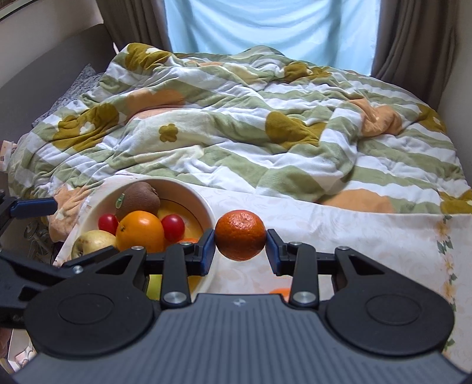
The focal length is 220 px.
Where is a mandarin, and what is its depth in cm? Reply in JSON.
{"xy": [240, 235], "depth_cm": 12.5}
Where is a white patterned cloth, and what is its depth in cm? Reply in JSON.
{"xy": [354, 230], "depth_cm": 24.0}
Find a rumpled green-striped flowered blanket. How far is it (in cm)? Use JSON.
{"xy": [236, 133], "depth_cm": 61.6}
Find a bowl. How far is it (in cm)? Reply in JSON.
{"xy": [206, 207], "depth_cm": 23.7}
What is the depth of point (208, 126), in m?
0.622
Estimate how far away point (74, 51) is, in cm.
83.7
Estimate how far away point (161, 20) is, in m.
0.982
